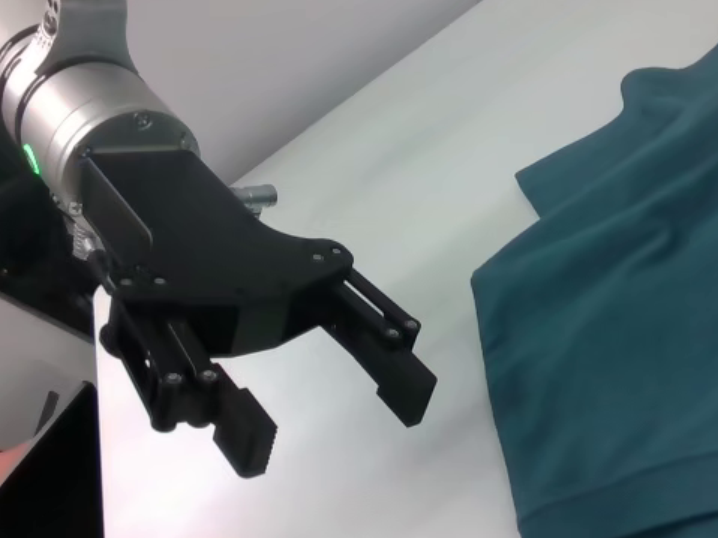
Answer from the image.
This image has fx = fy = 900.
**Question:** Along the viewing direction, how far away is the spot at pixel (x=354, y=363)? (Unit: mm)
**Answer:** 484 mm

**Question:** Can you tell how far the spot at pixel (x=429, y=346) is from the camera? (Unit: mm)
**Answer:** 456 mm

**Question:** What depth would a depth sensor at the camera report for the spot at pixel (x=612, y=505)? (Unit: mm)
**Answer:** 317 mm

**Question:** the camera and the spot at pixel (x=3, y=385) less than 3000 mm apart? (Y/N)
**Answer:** Y

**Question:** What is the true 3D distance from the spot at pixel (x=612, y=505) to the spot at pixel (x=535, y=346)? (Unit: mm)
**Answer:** 95 mm

